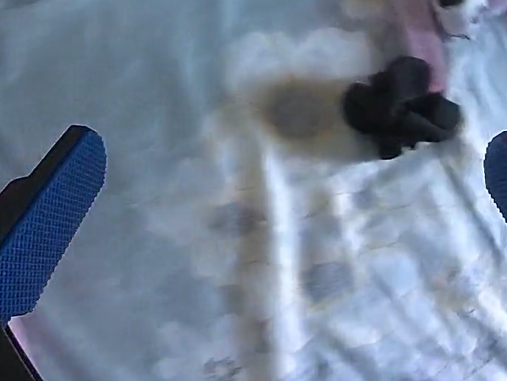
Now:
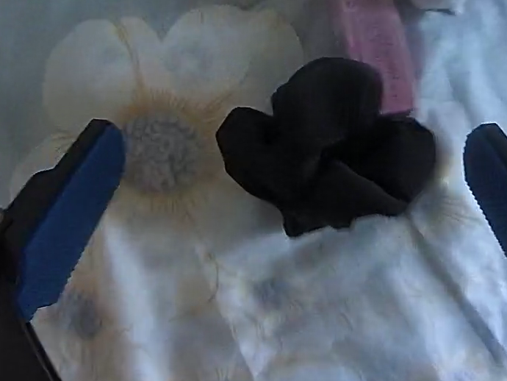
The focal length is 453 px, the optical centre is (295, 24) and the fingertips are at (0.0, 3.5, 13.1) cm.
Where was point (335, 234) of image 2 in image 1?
[401, 161]
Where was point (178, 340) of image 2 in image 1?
[305, 232]
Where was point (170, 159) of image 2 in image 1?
[307, 116]
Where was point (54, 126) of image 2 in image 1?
[229, 99]
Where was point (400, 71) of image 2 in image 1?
[439, 69]
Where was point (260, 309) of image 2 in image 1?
[356, 210]
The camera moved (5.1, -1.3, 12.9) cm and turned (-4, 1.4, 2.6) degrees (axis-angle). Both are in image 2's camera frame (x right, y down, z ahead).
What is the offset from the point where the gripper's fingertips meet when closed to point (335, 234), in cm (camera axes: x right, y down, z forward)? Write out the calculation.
Match in image 1: (401, 161)
Lens distortion: noticeable, but triangulation still works here
Without the rotation = (401, 161) rotated by (4, -1.4, -2.6) degrees = (393, 122)
Disparity in y = 122 − 234 = -112 px
Pixels from centre = 122 − 24 = 98 px
Depth = (focal length × move down − pixels from centre × move ahead) / disparity = (453 × (-1.3) − 98 × 12.9) / (-112) = (-588.9 − 1264.2) / (-112) = -1853.1 / (-112) = 16.5 cm
Right of the camera ≈ 1.6 cm
Down from the camera ≈ 8.3 cm
Offset = (right, down, depth) − fingertips = (1.6, 8.3, 16.5) − (0.0, 3.5, 13.1) = (1.6, 4.8, 3.4) cm
Would the fingertips close on that exact spot? no
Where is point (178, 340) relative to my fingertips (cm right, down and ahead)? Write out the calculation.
Match in image 1: (305, 232)
Lens distortion: too large to triangulate
Depth by eye ≈ 14.1 cm
Right of the camera ≈ -4.5 cm
Down from the camera ≈ 12.3 cm
Offset = (right, down, depth) − fingertips = (-4.5, 12.3, 14.1) − (0.0, 3.5, 13.1) = (-4.5, 8.8, 1.0) cm
Would the fingertips close on that exact spot? no
